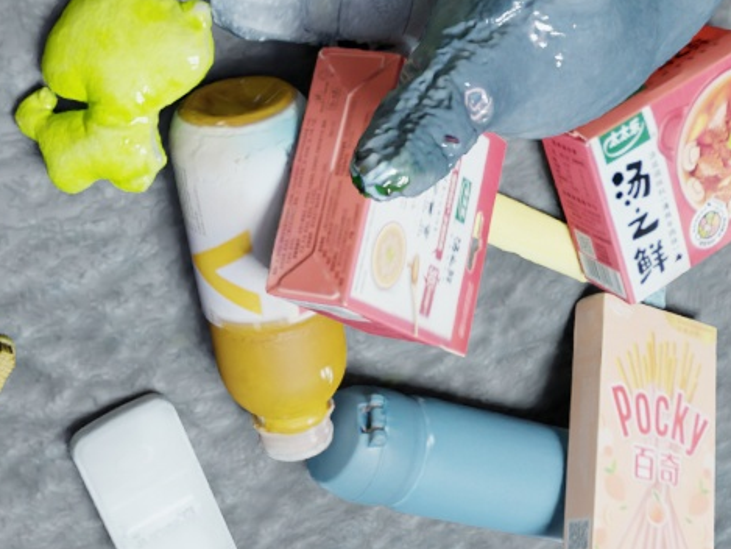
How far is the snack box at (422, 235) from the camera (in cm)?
66.3
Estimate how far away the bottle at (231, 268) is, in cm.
68.1
